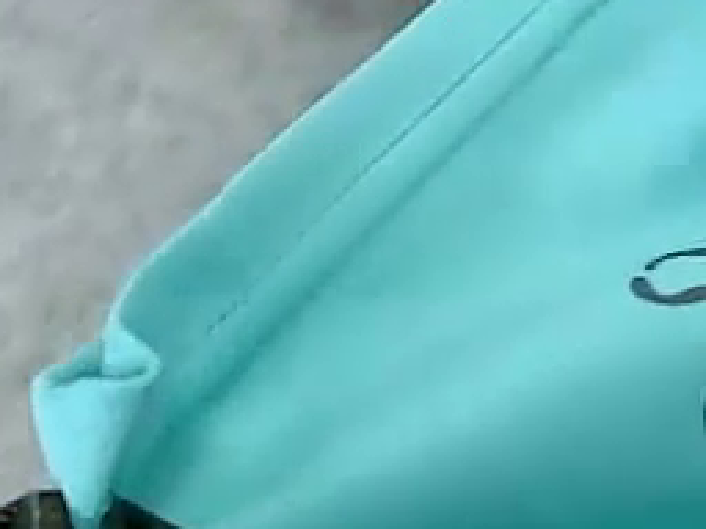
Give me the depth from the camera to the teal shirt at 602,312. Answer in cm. 19.6 cm
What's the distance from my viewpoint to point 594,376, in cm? 19.2 cm
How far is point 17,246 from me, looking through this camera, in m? 0.270 m
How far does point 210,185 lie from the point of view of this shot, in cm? 26.0 cm
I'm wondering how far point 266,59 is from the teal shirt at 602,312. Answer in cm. 9.3 cm
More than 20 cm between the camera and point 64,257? yes
